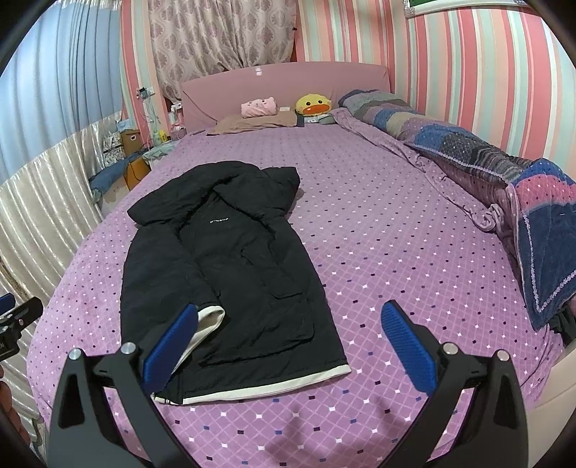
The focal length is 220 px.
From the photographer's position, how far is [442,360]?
2.41 inches

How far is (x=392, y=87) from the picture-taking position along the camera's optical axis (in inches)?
61.29

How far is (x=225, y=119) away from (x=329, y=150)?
114.4cm

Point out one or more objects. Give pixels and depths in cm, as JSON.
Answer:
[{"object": "yellow duck plush", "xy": [312, 104], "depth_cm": 157.2}, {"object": "pink headboard", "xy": [288, 83], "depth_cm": 160.5}, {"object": "pink plush", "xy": [259, 107], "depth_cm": 160.0}, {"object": "rolled patchwork quilt", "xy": [468, 158], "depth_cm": 54.9}]

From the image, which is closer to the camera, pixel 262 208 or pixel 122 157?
pixel 262 208

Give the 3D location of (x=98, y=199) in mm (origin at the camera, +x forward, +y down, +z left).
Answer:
(1382, -343, 1593)

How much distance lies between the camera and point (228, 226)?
1.777 feet

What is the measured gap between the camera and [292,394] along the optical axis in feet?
0.863

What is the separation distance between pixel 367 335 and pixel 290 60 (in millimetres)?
2193

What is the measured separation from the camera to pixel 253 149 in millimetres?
1131

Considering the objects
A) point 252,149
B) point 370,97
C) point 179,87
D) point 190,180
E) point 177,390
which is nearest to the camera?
point 177,390

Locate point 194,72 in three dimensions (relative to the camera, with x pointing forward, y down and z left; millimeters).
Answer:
(1518, -1556, 849)

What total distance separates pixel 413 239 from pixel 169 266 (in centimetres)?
53.9

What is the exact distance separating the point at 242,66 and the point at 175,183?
5.466 ft

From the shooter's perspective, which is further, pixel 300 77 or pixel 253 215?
pixel 300 77

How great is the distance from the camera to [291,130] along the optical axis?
141.8cm

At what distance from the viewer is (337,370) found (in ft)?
0.865

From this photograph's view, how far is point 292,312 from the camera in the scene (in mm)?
321
